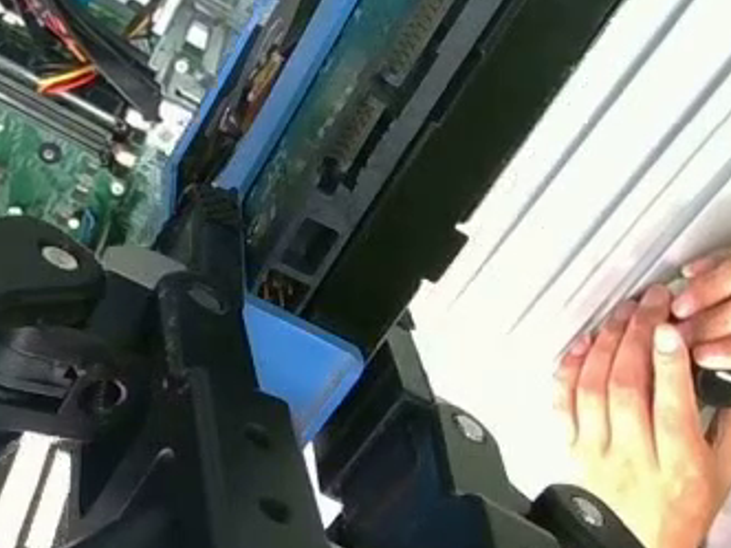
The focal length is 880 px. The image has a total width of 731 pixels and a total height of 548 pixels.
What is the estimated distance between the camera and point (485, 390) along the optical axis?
1.791ft

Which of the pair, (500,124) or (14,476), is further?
(14,476)

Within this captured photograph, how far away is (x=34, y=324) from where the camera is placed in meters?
0.098

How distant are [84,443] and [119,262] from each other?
0.091 feet

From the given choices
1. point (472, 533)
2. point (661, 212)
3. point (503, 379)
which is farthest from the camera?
point (503, 379)

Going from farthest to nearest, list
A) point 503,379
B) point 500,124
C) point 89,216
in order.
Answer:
1. point 503,379
2. point 89,216
3. point 500,124

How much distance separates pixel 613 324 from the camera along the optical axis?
51.8 cm

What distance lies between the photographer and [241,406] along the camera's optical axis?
92 millimetres

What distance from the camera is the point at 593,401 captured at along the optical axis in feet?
1.673

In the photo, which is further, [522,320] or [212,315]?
[522,320]

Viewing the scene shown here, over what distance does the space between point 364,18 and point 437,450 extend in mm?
63

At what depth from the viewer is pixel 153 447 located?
0.097 m

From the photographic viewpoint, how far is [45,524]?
17.80 inches

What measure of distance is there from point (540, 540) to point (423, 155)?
0.051 meters

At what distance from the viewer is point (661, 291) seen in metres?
0.511

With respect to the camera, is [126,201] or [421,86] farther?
[126,201]

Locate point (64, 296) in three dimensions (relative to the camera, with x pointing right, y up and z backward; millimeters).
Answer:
(-36, -3, -102)

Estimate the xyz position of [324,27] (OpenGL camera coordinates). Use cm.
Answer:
(-0.7, 3.9, -14.2)

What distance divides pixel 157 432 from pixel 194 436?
0.58 inches

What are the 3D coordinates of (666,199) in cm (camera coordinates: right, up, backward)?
(15.9, 3.9, -50.0)

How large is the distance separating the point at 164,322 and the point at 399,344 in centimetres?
4.6

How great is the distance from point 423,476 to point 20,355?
0.182ft

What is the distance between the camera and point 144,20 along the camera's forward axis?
1.195ft
